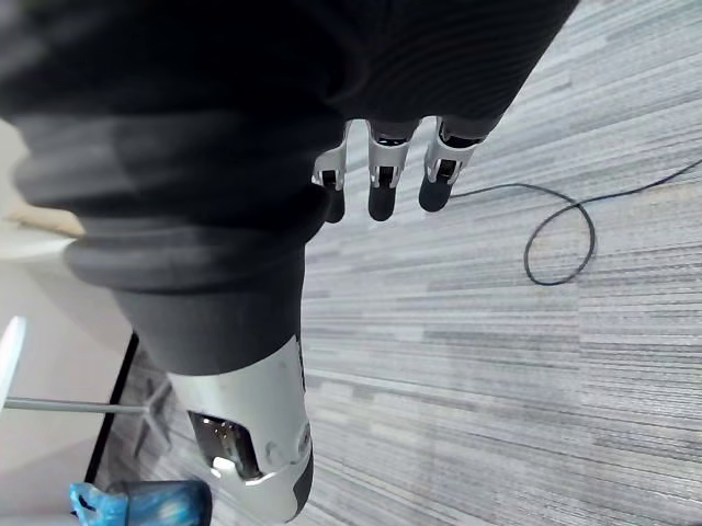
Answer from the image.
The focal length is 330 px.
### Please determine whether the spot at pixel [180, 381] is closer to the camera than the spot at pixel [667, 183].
yes

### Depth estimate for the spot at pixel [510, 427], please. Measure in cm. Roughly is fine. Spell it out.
fifty-six centimetres

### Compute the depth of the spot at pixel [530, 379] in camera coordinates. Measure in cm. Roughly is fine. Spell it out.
fifty-six centimetres

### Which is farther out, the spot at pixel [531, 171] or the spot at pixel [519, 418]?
the spot at pixel [531, 171]

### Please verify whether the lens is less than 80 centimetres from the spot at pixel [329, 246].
no

